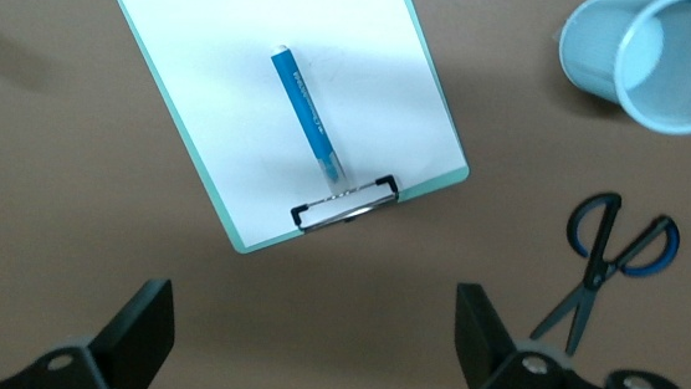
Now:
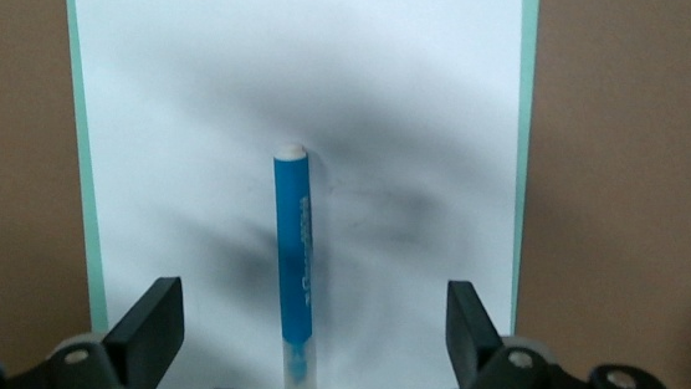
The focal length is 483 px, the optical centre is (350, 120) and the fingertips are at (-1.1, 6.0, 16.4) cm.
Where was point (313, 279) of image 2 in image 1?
[321, 120]
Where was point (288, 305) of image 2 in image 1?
[311, 137]
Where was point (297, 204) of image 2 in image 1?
[292, 76]
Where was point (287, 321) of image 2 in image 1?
[314, 146]
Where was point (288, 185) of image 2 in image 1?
[283, 66]
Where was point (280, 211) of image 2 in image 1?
[285, 85]
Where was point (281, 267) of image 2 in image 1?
[300, 118]
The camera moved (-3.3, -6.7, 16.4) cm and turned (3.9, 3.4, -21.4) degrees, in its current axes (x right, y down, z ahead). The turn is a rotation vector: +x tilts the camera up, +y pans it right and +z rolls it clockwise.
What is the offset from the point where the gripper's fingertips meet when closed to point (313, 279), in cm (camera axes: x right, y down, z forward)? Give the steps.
In image 1: (321, 120)
Lens distortion: small
With the camera's turn undone = (321, 120) rotated by (-3.9, -3.4, 21.4) degrees = (289, 136)
Disparity in y = 136 - 279 = -143 px
Pixels from centre = 136 - 120 = 16 px
Depth = (focal length × move down - pixels from centre × move ahead) / disparity = (483 × (-6.7) - 16 × 16.4) / (-143) = (-3236.1 - 262.4) / (-143) = -3498.5 / (-143) = 24.5 cm
Right of the camera = (x - centre x) × depth / focal length = (313 - 350) × 24.5 / 483 = -1.9 cm
Down from the camera = (y - centre y) × depth / focal length = (279 - 120) × 24.5 / 483 = 8.1 cm
From the fingertips = (right, down, depth) - fingertips = (-1.9, 8.1, 24.5) - (-1.1, 6.0, 16.4) = (-0.8, 2.1, 8.1) cm
If I closed now, would that point be between the fingertips? no
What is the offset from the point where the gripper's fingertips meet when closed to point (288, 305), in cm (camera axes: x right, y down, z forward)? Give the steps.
In image 1: (311, 137)
Lens distortion: small
With the camera's turn undone = (311, 137) rotated by (-3.9, -3.4, 21.4) degrees = (273, 149)
Disparity in y = 149 - 305 = -156 px
Pixels from centre = 149 - 120 = 29 px
Depth = (focal length × move down - pixels from centre × move ahead) / disparity = (483 × (-6.7) - 29 × 16.4) / (-156) = (-3236.1 - 475.6) / (-156) = -3711.7 / (-156) = 23.8 cm
Right of the camera = (x - centre x) × depth / focal length = (288 - 350) × 23.8 / 483 = -3.1 cm
Down from the camera = (y - centre y) × depth / focal length = (305 - 120) × 23.8 / 483 = 9.1 cm
From the fingertips = (right, down, depth) - fingertips = (-3.1, 9.1, 23.8) - (-1.1, 6.0, 16.4) = (-2.0, 3.1, 7.4) cm
If I closed now, would that point be between the fingertips? no
